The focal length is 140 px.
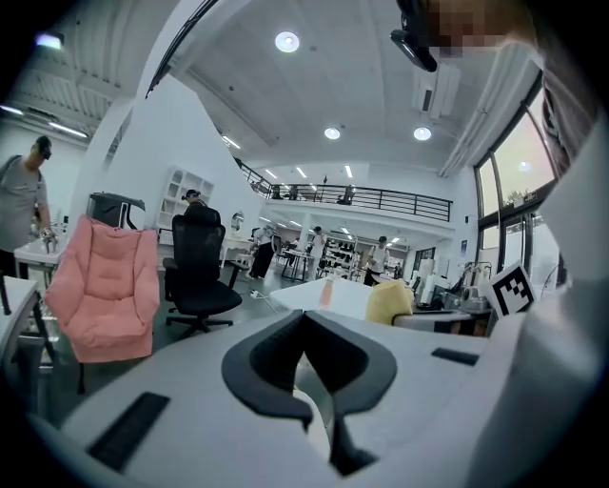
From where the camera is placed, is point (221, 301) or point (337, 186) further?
point (337, 186)

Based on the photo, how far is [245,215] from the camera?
4.181m

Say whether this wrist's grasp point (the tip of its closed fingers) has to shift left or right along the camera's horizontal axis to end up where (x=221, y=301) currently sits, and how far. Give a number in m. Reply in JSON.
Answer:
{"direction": "left", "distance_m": 0.635}

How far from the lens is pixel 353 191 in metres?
5.563

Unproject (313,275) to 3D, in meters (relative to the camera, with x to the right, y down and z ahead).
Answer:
(0.250, 1.122, 4.264)

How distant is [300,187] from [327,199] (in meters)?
1.592

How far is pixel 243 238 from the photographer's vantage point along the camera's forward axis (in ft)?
13.551

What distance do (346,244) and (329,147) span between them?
4.201 m

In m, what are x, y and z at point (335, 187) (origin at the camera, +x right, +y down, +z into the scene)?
(1.297, -2.240, 5.885)

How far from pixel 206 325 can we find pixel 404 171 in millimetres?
7242

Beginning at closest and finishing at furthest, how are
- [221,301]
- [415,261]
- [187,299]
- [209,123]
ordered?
[187,299], [221,301], [209,123], [415,261]

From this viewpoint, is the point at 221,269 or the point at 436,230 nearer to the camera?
the point at 221,269

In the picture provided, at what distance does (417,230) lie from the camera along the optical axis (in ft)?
14.194

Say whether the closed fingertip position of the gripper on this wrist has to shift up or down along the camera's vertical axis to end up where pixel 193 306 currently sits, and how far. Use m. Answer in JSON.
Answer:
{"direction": "down", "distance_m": 0.380}

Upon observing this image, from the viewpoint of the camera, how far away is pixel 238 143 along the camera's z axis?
5877mm

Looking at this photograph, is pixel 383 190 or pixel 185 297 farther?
pixel 383 190

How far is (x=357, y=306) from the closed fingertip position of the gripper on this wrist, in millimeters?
829

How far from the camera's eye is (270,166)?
21.367 ft

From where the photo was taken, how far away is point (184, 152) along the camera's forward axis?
6.680 feet

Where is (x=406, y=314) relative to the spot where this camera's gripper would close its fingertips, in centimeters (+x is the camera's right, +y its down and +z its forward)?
(12.4, 4.5, 4.1)

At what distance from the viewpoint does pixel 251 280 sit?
10.004ft

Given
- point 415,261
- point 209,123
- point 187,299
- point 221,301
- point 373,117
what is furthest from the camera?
point 415,261

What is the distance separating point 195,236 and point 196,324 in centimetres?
77.2

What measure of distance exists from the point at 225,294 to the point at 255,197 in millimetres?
4031

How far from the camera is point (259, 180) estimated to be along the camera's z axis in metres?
6.449

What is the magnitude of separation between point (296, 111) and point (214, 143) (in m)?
3.592

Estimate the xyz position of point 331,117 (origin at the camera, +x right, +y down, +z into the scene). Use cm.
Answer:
(99.1, -458.5, 438.8)
